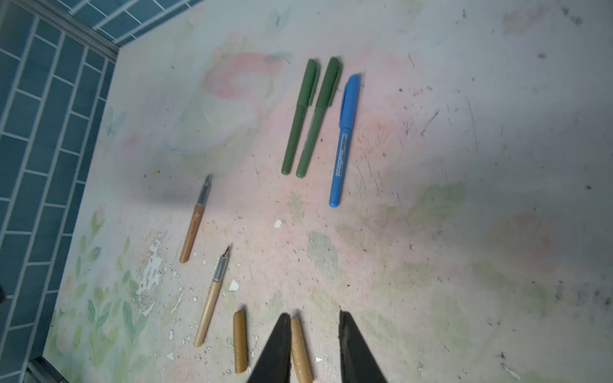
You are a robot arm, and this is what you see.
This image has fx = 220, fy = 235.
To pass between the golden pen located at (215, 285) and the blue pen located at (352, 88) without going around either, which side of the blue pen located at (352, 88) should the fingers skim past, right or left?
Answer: Left.
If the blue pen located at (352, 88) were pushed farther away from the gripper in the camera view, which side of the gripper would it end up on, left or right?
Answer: Right.
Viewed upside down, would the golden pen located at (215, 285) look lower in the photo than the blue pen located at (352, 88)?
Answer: No.
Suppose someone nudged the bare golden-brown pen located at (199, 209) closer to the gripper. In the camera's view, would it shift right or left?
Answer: Right.
